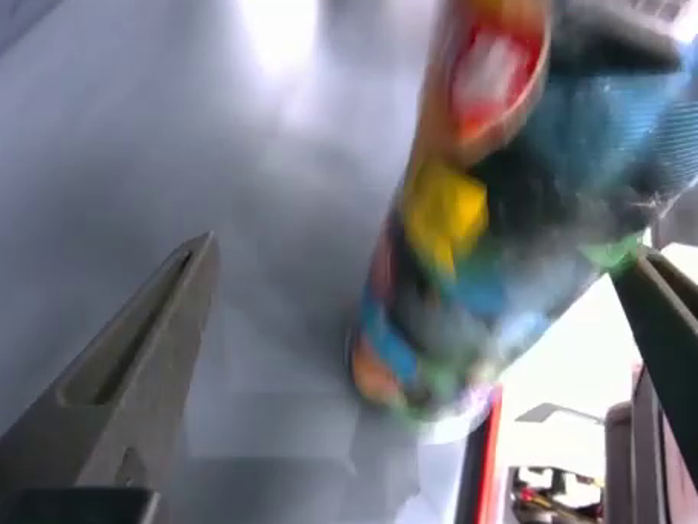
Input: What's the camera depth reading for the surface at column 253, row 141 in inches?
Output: 11.0 inches
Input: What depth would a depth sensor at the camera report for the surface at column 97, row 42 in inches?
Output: 12.2 inches
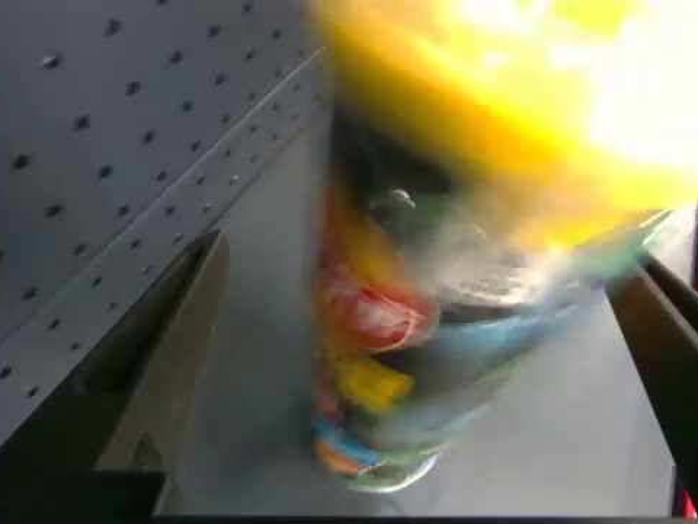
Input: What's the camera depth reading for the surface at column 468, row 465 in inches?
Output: 8.8 inches
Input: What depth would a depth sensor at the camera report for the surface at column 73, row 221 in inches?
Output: 7.7 inches
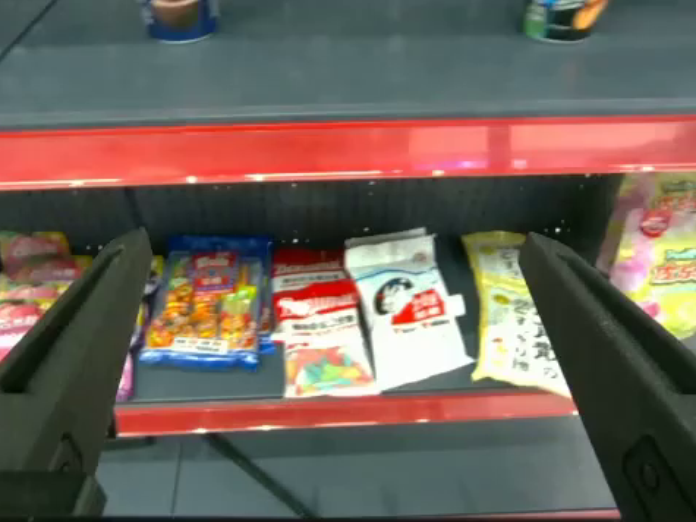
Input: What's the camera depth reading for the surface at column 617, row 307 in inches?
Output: 4.1 inches
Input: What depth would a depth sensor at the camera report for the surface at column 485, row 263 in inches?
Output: 31.3 inches
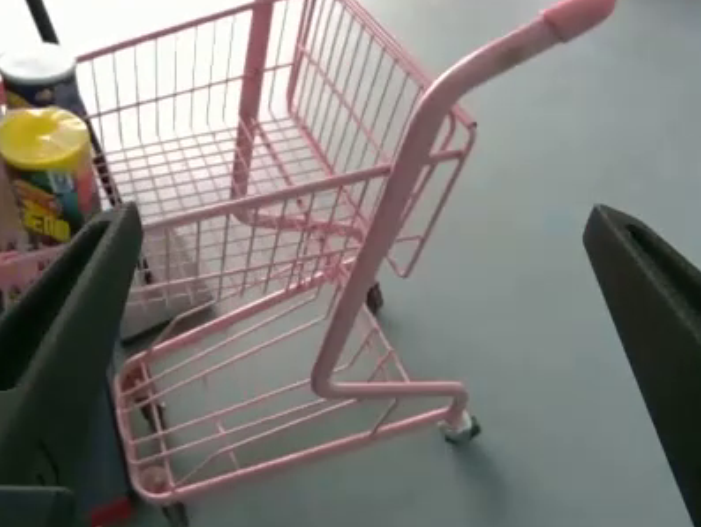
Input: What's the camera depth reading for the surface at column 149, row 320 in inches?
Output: 50.3 inches
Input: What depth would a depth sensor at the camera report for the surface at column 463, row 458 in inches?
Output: 47.4 inches
